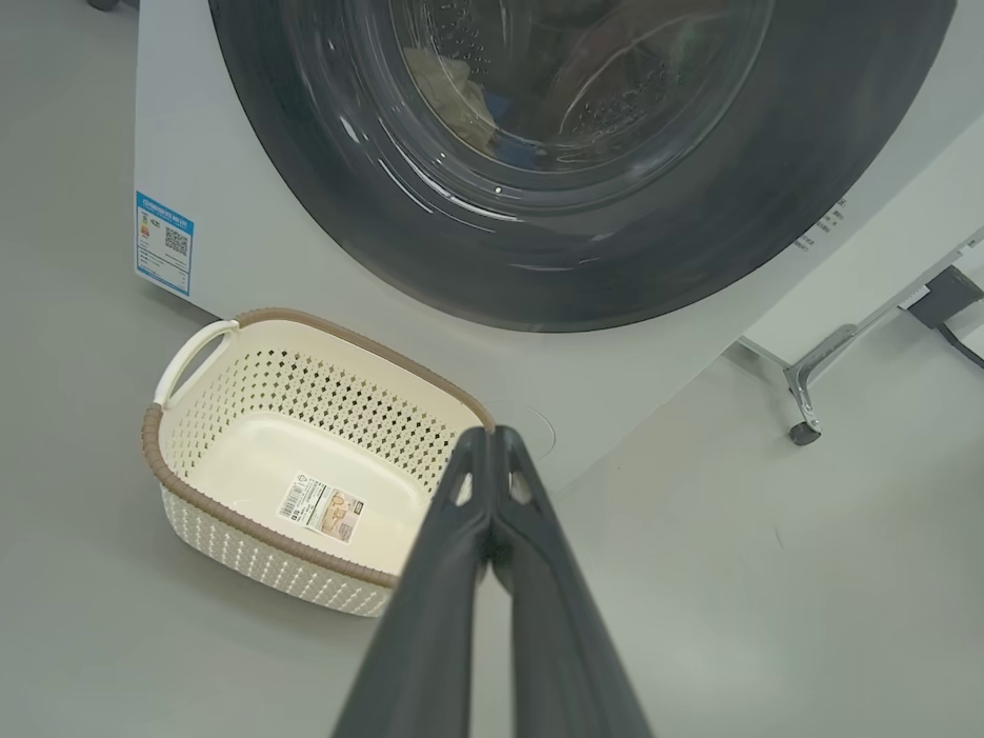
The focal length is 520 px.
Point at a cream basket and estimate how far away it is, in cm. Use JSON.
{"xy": [180, 506], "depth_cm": 38.2}
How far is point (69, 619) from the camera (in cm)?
39.7
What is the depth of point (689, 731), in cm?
57.4
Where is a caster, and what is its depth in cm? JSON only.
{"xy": [800, 427], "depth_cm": 116.6}
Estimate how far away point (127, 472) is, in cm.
49.0
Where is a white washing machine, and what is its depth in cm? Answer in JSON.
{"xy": [173, 127], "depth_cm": 47.5}
